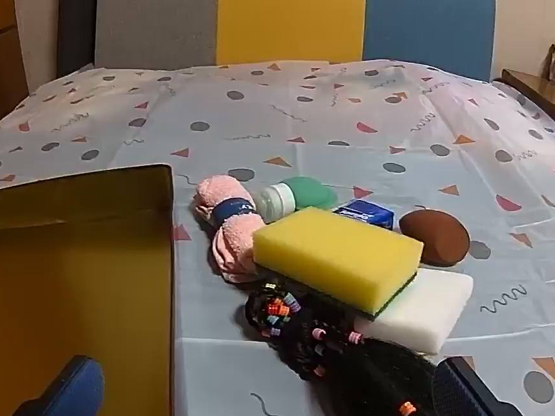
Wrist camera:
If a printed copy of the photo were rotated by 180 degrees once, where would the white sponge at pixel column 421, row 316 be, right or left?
left
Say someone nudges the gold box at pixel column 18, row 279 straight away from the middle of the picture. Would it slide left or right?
left
